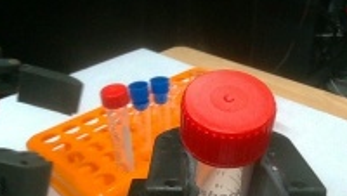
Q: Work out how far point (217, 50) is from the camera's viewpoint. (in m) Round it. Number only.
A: 1.8
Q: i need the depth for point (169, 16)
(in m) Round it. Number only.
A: 1.7
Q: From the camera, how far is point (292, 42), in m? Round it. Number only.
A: 1.6
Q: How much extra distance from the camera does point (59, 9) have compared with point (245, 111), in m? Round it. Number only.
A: 1.2
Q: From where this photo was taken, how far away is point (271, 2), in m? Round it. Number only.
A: 1.6
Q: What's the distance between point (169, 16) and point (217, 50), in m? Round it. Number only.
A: 0.3
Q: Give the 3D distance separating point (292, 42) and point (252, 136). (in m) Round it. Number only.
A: 1.6
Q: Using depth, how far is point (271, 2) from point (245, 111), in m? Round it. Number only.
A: 1.6
